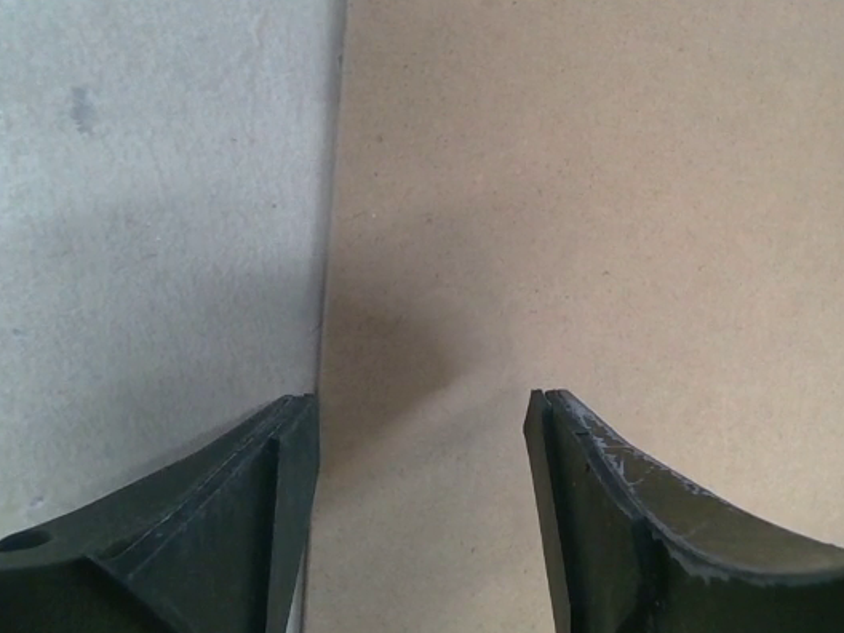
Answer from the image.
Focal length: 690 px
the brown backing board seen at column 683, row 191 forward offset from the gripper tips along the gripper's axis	2.9in
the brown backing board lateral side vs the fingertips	Right
